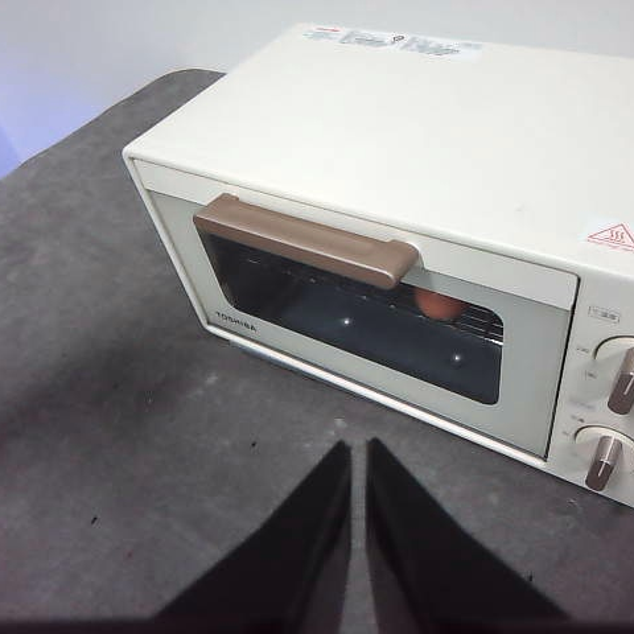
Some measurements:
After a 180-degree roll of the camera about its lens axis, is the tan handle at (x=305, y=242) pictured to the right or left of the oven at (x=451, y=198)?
Right
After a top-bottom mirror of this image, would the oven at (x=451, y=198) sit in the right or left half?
Right
